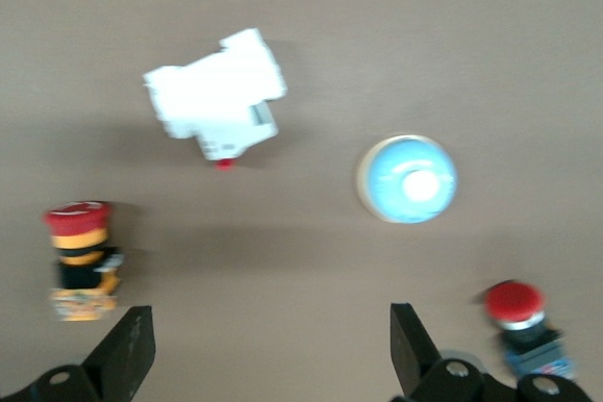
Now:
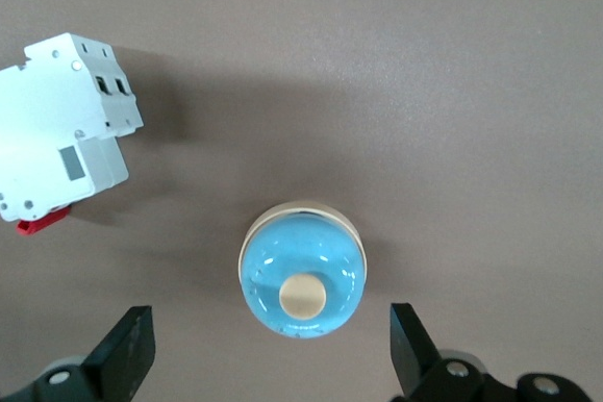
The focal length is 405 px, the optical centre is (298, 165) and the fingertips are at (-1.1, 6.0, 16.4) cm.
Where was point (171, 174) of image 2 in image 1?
[303, 126]
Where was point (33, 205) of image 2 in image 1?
[233, 147]
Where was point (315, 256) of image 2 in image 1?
[422, 161]
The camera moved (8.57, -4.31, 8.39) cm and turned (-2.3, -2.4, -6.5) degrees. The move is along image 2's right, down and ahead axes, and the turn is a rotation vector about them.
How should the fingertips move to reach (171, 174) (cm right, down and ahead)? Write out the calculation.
Same point in image 1: (303, 126)
Lens distortion: small
With the camera's turn undone = (303, 126) rotated by (2.3, 2.4, 6.5) degrees = (325, 111)
Parallax in x = 325 - 171 = 154 px
Pixels from centre = 325 - 298 = 27 px
Depth = (focal length * move right - pixels from centre * move ahead) / parallax = (405 * 8.57 - 27 * 8.39) / 154 = (3470.85 - 226.53) / 154 = 3244.32 / 154 = 21.1 cm
Right of the camera = (x - centre x) * depth / focal length = (171 - 298) * 21.1 / 405 = -6.6 cm
Down from the camera = (y - centre y) * depth / focal length = (174 - 165) * 21.1 / 405 = 0.5 cm
From the fingertips = (right, down, depth) - fingertips = (-6.6, 0.5, 21.1) - (-1.1, 6.0, 16.4) = (-5.5, -5.5, 4.7) cm
Between the fingers? no
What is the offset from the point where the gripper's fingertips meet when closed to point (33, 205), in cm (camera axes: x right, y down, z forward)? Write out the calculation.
Same point in image 1: (233, 147)
Lens distortion: small
With the camera's turn undone = (233, 147) rotated by (2.3, 2.4, 6.5) degrees = (253, 125)
Parallax in x = 253 - 33 = 220 px
Pixels from centre = 253 - 298 = -45 px
Depth = (focal length * move right - pixels from centre * move ahead) / parallax = (405 * 8.57 - (-45) * 8.39) / 220 = (3470.85 - (-377.55)) / 220 = 3848.4 / 220 = 17.5 cm
Right of the camera ≈ -11.6 cm
Down from the camera ≈ 1.8 cm
From the fingertips = (right, down, depth) - fingertips = (-11.6, 1.8, 17.5) - (-1.1, 6.0, 16.4) = (-10.5, -4.2, 1.1) cm
Between the fingers? no
